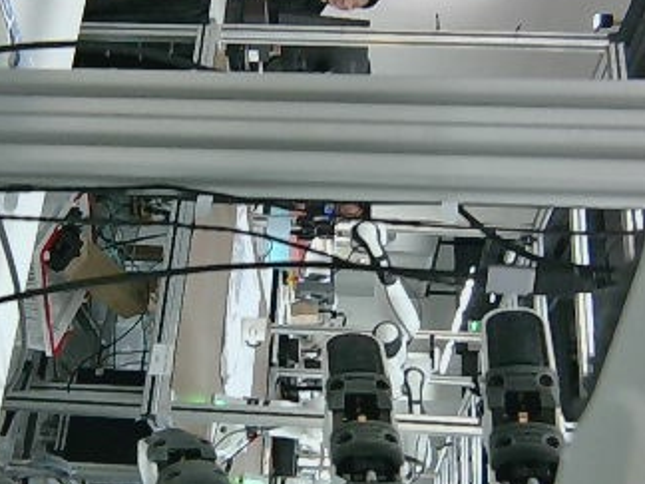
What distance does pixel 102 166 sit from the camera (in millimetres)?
477

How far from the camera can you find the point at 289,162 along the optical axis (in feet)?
1.556

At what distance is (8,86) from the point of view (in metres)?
0.491

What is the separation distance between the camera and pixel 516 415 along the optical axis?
0.900 ft

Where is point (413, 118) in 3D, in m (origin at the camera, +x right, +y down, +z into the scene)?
(0.046, -0.063, 0.478)

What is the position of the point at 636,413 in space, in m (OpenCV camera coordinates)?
(0.032, 0.017, 0.095)

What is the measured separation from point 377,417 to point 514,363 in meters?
0.066

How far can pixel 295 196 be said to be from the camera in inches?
19.12

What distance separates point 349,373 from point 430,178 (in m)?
0.241

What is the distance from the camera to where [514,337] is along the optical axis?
0.984ft

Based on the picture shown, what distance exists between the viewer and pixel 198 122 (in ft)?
1.574

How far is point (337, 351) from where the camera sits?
10.43 inches

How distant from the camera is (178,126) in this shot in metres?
0.479

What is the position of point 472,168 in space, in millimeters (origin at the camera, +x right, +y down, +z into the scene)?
(76, -37, 474)
